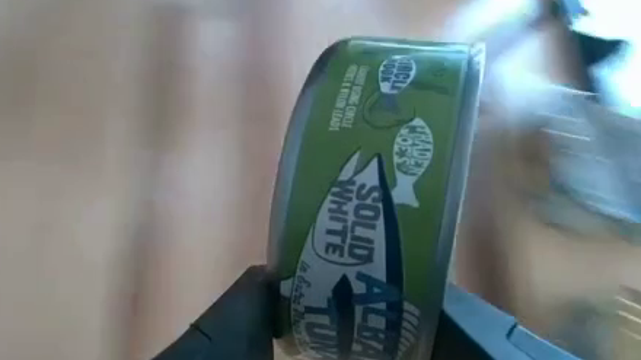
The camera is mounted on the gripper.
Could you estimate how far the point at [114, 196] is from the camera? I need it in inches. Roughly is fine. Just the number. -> 8
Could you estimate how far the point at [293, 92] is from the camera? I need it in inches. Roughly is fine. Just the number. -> 11
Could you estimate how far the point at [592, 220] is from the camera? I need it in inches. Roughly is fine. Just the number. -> 11
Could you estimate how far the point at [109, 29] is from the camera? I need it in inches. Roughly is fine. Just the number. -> 9
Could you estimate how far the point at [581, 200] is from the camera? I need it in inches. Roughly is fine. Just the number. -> 11
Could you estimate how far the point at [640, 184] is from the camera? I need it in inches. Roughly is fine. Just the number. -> 12
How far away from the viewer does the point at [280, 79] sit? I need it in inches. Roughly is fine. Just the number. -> 11
